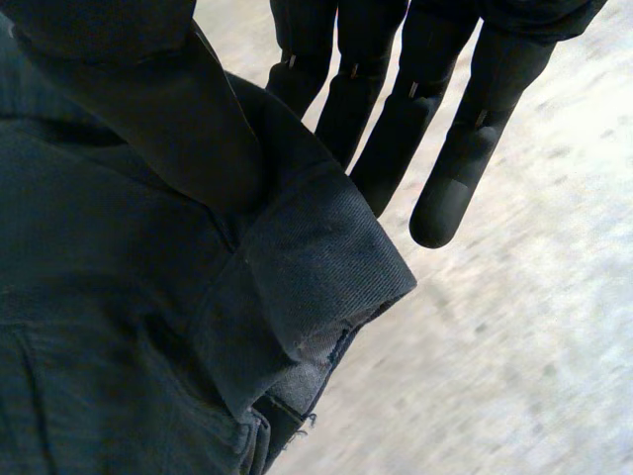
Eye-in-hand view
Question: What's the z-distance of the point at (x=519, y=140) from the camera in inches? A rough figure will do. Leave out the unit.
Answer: 22

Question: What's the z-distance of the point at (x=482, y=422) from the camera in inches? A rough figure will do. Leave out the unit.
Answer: 19

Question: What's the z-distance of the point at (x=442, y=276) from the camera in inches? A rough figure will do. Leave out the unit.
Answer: 20

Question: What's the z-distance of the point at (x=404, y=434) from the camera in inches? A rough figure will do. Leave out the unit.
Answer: 19

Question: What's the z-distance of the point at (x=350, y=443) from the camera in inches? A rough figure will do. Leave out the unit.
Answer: 19

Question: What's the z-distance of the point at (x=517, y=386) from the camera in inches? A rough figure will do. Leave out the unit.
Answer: 19

